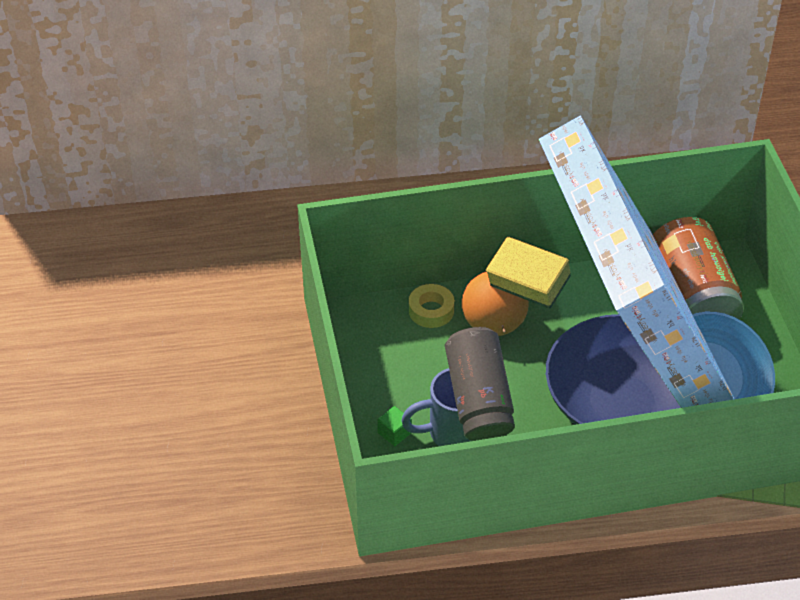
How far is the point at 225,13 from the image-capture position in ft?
6.823

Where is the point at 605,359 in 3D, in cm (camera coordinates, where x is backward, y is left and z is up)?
(-200.3, -25.4, -7.3)

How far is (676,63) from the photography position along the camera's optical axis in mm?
2245

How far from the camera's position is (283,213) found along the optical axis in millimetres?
2196

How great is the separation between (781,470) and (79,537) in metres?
0.807

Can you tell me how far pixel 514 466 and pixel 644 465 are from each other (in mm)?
155

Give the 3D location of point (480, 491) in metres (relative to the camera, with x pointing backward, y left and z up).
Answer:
(-1.779, -0.088, -0.210)

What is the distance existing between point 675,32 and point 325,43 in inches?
18.81

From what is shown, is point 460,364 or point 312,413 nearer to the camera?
point 460,364

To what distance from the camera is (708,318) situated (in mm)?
1922

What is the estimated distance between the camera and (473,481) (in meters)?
1.762

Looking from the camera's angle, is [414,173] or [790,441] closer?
[790,441]

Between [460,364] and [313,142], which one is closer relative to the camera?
[460,364]

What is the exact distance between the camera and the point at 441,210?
6.589 feet

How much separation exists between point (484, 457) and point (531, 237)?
0.430 meters

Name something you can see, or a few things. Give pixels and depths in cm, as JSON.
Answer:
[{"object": "jar", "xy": [699, 266], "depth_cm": 200.2}, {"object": "cube", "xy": [392, 426], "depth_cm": 191.0}]

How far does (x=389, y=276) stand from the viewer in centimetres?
207.8

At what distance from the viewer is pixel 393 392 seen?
198.2 centimetres
